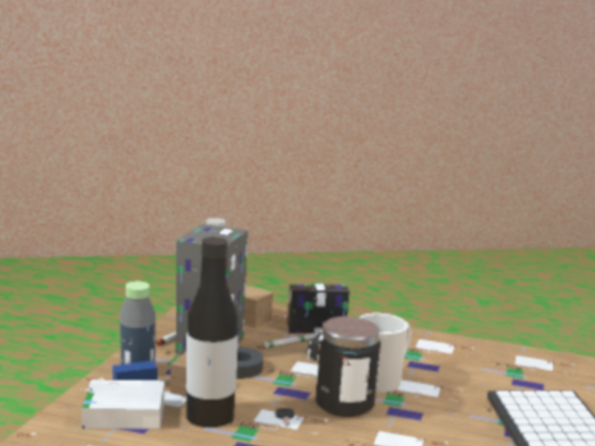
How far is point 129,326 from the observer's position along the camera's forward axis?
1.136 metres

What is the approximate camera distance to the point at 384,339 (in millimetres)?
1130

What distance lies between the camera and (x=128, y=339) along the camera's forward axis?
3.747 feet

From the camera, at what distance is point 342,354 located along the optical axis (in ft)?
3.448

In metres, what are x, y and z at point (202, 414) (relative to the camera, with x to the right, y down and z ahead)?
(-0.115, 0.235, 1.035)

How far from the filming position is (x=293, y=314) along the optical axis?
132.0 cm

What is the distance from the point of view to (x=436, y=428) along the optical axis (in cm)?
106.2

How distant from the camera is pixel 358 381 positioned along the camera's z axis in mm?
1061

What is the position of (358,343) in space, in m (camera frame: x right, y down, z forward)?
(0.076, 0.152, 1.049)

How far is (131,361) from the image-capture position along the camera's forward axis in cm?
115.0

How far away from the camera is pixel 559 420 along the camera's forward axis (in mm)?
1061
